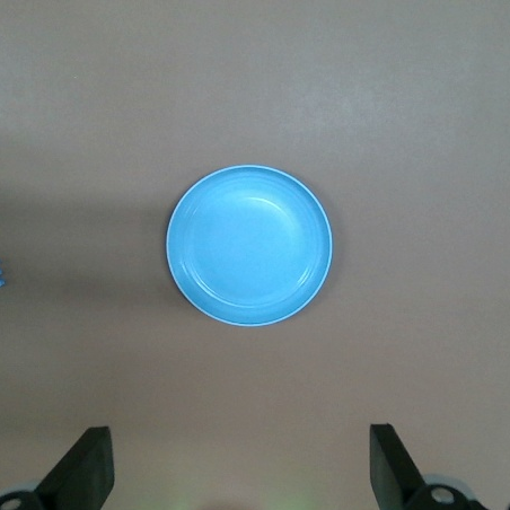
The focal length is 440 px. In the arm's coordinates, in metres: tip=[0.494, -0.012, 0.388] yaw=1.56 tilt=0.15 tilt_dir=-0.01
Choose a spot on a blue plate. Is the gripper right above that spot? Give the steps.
Blue plate: pixel (249, 231)
Going straight down, the gripper lands at: (258, 239)
Error right in the image ≈ -0.011 m
Error up in the image ≈ 0.010 m
Image right, in the arm's axes = (cos(yaw), sin(yaw)) = (cos(1.56), sin(1.56)) = (0.011, 1.000)
Image up, in the arm's axes = (-sin(yaw), cos(yaw)) = (-1.000, 0.011)
Move = error right × image right + error up × image up = -0.011 × (0.011, 1.000) + 0.010 × (-1.000, 0.011) = (-0.010, -0.011) m
New position = tip + move = (0.494, -0.012) + (-0.010, -0.011) = (0.484, -0.023) m
Distance to move = √((-0.010)² + (-0.011)²) = 0.015 m
Lined up (within 0.02 m)? 0.015 < 0.02, so yes
